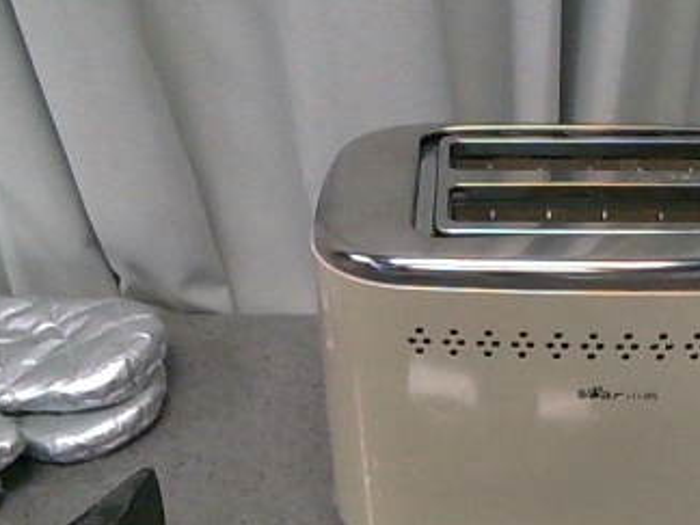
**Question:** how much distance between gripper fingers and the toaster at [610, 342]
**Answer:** 23.8 centimetres

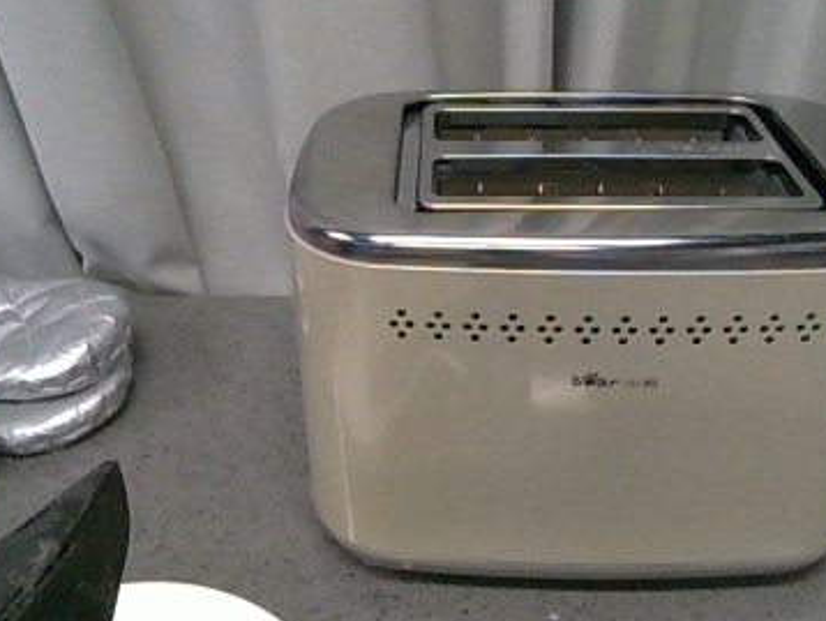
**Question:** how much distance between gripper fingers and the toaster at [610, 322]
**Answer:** 23.5 centimetres

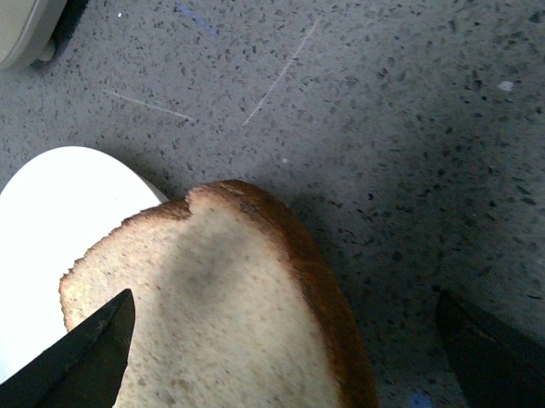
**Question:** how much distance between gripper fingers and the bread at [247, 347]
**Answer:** 1.5 centimetres

